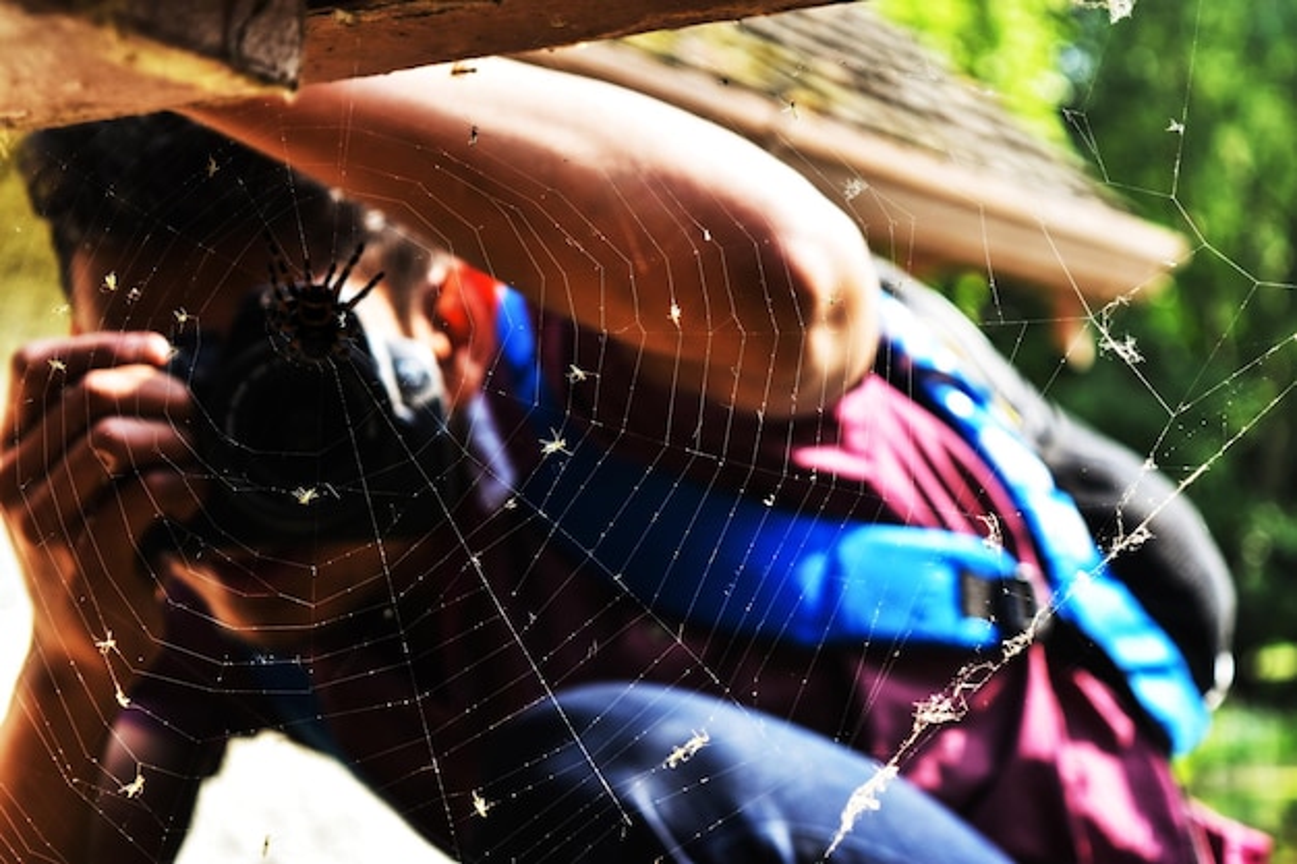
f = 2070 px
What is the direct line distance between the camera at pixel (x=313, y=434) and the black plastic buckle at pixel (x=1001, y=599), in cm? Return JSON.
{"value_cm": 32}
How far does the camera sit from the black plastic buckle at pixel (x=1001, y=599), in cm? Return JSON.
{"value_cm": 93}
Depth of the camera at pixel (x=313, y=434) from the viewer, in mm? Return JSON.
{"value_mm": 932}
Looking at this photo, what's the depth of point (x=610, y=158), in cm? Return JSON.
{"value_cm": 85}
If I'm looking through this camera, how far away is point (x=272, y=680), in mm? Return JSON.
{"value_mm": 936}
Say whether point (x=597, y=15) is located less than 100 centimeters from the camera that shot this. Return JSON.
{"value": true}
